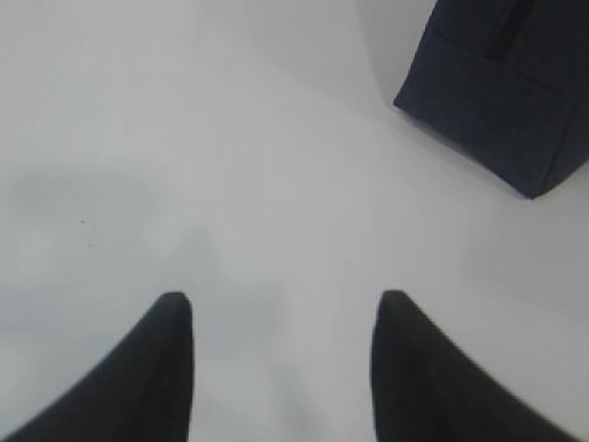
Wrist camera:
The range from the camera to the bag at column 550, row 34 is 365 millimetres.
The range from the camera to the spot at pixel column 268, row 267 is 405 millimetres.
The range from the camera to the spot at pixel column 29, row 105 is 472 millimetres.
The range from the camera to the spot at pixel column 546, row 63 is 376 millimetres.
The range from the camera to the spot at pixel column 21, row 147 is 450 millimetres.
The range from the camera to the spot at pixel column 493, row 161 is 438 millimetres.
